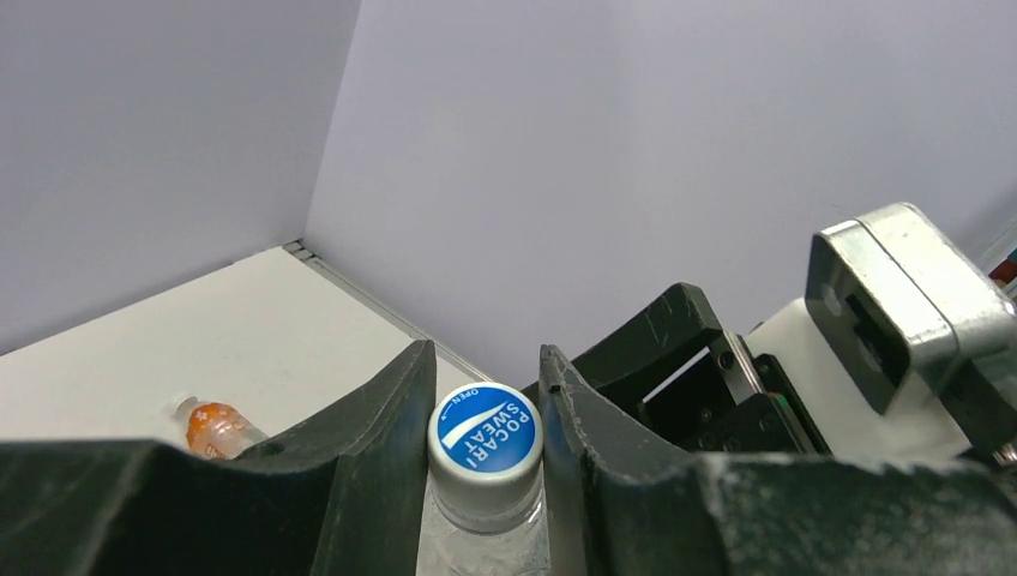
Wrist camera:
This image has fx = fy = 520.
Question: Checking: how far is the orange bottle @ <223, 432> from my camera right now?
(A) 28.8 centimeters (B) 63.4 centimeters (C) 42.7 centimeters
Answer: (B)

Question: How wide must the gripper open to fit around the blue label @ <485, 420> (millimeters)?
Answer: 23 millimeters

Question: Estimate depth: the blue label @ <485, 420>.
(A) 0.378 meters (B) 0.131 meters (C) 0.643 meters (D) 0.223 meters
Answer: (B)

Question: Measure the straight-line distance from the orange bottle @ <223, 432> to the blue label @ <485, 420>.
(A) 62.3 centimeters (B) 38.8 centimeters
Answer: (A)

